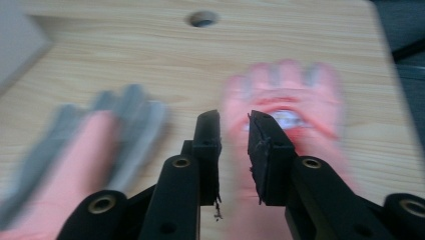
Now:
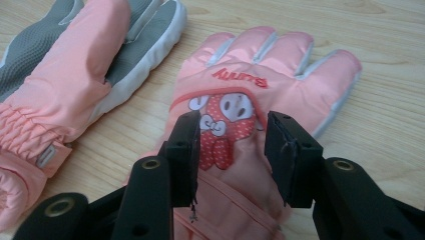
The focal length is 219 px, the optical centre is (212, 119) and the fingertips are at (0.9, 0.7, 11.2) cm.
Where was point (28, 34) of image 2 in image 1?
[35, 155]
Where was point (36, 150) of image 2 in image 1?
out of view
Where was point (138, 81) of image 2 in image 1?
[135, 179]
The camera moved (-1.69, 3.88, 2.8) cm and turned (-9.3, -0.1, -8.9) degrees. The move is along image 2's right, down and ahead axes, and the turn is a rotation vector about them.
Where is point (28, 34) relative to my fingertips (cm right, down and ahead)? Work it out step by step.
In image 1: (35, 155)
Lens distortion: small
With the camera's turn undone = (35, 155) rotated by (9.3, 0.1, 8.9) degrees = (36, 92)
Disparity in y = 92 - 34 = 58 px
Pixels from centre = 92 - 119 = -27 px
Depth = (focal length * move down - pixels from centre * move ahead) / disparity = (219 * 3.88 - (-27) * 2.8) / 58 = (849.72 - (-75.6)) / 58 = 925.32 / 58 = 16.0 cm
Right of the camera: about -13.6 cm
Down from the camera: about -6.3 cm
Offset = (right, down, depth) - fingertips = (-13.6, -6.3, 16.0) - (0.9, 0.7, 11.2) = (-14.5, -7.0, 4.8) cm
Between the fingers? no
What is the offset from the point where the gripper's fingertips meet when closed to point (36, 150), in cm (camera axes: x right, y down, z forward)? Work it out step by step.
In image 1: out of view, so can't triangulate
Depth by eye: about 12.1 cm
Right of the camera = (x - centre x) * depth / focal length = (36 - 212) * 12.1 / 219 = -9.7 cm
Down from the camera = (y - centre y) * depth / focal length = (150 - 119) * 12.1 / 219 = 1.7 cm
Offset = (right, down, depth) - fingertips = (-9.7, 1.7, 12.1) - (0.9, 0.7, 11.2) = (-10.6, 1.0, 0.9) cm
Between the fingers? no
